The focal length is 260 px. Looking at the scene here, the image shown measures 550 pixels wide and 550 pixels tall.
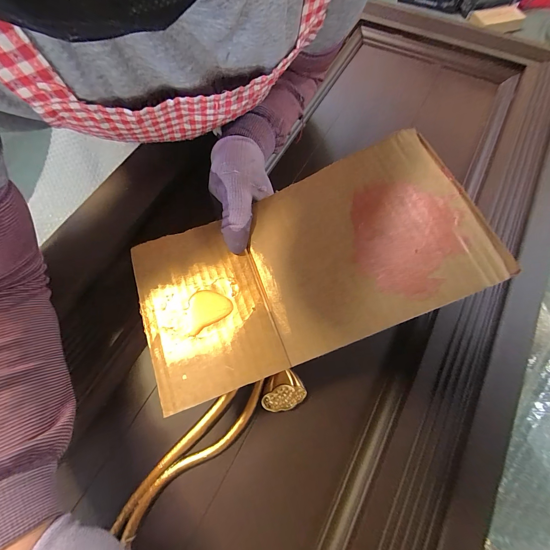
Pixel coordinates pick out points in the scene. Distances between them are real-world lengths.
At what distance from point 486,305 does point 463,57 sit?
0.469 meters

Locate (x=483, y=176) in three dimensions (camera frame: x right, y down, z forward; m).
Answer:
(0.292, -0.138, 0.369)

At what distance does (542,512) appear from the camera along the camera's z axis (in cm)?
26.3

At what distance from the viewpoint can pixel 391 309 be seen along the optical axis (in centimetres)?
21.3

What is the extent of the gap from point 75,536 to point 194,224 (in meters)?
0.293

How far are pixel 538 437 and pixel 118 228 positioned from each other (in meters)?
0.533

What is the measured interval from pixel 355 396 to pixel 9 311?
1.085 feet

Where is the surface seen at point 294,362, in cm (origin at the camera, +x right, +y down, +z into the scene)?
(1.6, 7.2, 21.8)

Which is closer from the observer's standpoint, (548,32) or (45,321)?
(45,321)

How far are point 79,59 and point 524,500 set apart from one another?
0.540 m

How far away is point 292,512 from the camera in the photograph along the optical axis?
0.253 metres

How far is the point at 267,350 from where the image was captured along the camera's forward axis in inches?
8.81

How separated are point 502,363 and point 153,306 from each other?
14.09 inches

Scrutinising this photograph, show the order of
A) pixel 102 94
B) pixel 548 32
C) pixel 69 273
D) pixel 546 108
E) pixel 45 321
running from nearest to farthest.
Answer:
pixel 102 94
pixel 45 321
pixel 69 273
pixel 546 108
pixel 548 32

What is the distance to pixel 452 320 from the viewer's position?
29.8 cm

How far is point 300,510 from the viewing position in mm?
253

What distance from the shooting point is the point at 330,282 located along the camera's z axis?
0.229 m

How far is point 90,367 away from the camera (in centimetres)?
28.3

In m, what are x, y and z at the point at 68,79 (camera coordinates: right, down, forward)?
(-0.138, -0.130, 0.176)

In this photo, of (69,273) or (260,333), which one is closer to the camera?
(260,333)

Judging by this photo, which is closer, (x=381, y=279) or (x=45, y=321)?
(x=381, y=279)

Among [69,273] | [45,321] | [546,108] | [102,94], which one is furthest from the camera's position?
[546,108]

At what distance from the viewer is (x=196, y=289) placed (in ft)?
0.788
